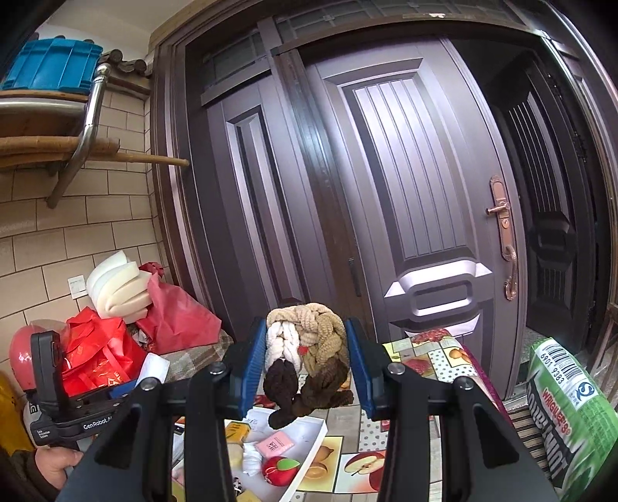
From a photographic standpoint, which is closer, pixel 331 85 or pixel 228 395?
pixel 228 395

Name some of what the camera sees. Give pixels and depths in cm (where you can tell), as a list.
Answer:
- pink card (275,444): 39.3 cm
- red apple toy (282,469)
- copper handle (502,239): 75.6 cm
- braided rope toy (305,359)

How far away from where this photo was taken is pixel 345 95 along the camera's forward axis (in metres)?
0.87

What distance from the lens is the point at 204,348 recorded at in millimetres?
825

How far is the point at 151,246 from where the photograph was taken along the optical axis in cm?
107.2

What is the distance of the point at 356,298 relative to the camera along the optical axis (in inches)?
34.72

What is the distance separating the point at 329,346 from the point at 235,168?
115.4 centimetres

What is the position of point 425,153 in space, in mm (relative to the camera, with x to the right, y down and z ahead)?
(491, -447, 821)

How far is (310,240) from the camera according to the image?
3.341 ft

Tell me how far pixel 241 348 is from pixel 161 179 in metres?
1.21

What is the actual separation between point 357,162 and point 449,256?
552 mm

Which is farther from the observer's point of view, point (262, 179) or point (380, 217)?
point (262, 179)

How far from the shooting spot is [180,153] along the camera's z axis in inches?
37.48

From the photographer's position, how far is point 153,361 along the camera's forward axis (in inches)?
8.57

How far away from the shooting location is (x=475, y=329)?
868 millimetres

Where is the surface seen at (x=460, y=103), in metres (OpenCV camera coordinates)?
(0.683, -0.702, 0.714)

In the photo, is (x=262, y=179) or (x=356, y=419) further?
(x=262, y=179)

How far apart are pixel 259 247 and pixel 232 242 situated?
15.6 centimetres
